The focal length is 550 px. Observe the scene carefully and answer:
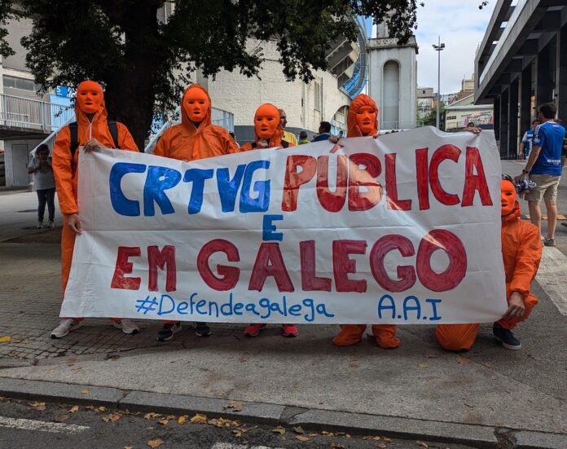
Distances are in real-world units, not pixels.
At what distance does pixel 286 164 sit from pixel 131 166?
1287 millimetres

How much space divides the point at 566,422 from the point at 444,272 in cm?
122

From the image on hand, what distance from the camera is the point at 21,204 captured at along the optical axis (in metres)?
17.2

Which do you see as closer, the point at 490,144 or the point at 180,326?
the point at 490,144

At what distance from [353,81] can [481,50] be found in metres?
12.9

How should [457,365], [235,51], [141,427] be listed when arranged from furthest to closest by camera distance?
[235,51], [457,365], [141,427]

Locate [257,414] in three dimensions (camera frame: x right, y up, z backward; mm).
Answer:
(-152, -1122, -3250)

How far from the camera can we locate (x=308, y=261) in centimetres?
407

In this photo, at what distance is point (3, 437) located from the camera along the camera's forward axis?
10.2 feet

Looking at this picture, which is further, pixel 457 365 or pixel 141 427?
pixel 457 365

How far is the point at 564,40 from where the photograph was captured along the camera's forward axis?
2464 centimetres

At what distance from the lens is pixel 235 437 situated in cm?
308

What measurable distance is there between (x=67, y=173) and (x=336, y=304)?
243 cm

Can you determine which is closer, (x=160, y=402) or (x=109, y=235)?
(x=160, y=402)

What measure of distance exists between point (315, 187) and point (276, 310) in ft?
3.17

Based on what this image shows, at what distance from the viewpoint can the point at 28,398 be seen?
366 cm

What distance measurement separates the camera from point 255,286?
4.15 meters

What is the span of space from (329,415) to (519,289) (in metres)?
1.62

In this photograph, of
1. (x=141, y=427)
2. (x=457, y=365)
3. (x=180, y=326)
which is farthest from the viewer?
(x=180, y=326)

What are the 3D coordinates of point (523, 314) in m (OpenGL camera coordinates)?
(1.72, -0.64, -3.94)

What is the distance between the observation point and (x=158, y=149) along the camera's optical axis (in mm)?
4656

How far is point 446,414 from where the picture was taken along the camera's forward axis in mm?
3176

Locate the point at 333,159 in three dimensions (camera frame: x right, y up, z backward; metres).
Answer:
(0.38, 0.49, -4.16)
